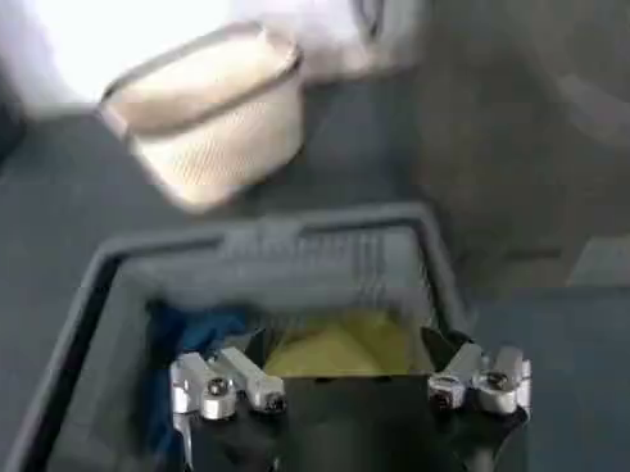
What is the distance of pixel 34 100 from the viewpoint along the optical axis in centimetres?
128.4

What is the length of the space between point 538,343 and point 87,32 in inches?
50.21

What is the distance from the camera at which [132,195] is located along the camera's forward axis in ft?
3.73

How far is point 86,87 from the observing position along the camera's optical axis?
125.7 centimetres

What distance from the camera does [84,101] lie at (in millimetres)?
1293

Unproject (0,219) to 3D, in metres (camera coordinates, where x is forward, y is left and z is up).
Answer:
(1.172, 0.855, 0.043)

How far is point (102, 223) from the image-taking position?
108.9 cm

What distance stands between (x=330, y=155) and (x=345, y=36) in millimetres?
330

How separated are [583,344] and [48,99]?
1.49 meters

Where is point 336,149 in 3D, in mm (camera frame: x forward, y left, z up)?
(1057, -55, 215)

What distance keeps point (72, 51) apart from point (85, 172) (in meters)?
0.33

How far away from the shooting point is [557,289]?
691 mm

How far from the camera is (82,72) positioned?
3.990 feet

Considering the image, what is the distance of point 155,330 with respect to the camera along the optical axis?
2.101ft

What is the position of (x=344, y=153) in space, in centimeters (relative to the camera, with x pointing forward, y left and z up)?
(104.1, -7.3, 20.3)

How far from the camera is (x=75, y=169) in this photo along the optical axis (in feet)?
4.16

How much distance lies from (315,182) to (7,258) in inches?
30.64

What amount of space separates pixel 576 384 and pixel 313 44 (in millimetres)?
965
